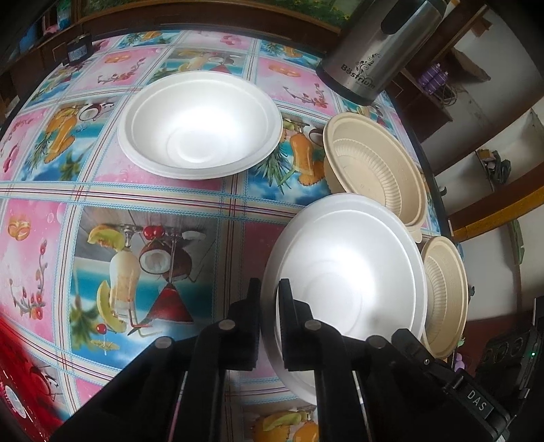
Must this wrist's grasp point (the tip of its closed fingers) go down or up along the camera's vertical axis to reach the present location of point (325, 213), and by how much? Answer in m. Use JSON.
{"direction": "up", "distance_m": 0.046}

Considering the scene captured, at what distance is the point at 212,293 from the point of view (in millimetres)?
143

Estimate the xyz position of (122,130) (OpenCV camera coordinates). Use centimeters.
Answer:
(-10.6, -7.2, 11.1)

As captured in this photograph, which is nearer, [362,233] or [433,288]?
[362,233]

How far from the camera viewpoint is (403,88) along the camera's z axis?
83.6 cm

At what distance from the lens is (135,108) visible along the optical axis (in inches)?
4.80

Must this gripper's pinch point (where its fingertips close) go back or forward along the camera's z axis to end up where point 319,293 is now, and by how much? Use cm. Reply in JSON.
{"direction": "forward", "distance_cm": 2.6}

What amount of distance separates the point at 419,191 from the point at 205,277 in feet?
0.809

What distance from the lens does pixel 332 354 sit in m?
0.060

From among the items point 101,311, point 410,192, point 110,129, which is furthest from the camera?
point 410,192

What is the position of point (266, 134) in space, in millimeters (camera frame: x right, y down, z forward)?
(-3, -74, 152)

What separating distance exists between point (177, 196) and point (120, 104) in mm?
155

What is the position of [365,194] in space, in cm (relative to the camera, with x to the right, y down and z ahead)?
(11.1, -4.1, 22.4)

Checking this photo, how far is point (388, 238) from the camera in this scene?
0.509 ft

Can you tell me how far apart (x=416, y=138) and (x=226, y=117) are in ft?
1.332

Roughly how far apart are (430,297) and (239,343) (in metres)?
0.276

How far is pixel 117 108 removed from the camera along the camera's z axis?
162mm

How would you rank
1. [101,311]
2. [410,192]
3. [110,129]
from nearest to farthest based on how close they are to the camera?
[101,311], [110,129], [410,192]

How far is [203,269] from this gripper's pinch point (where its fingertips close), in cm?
5.1

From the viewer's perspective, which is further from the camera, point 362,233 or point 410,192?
point 410,192

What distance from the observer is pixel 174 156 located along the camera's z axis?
6.48 inches

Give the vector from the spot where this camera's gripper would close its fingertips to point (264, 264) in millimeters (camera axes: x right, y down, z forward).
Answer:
(-4, -8, 32)

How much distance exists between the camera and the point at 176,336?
125mm

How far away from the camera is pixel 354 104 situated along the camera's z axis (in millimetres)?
297

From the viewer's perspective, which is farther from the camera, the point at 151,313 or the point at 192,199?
the point at 192,199

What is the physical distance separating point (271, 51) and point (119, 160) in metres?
0.332

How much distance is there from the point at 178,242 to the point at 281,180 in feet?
0.352
